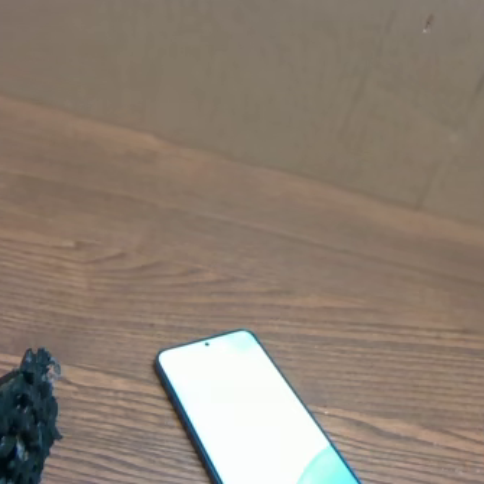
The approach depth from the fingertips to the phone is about twelve centimetres.
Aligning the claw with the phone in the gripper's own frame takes one centimetre left and sixteen centimetres down.
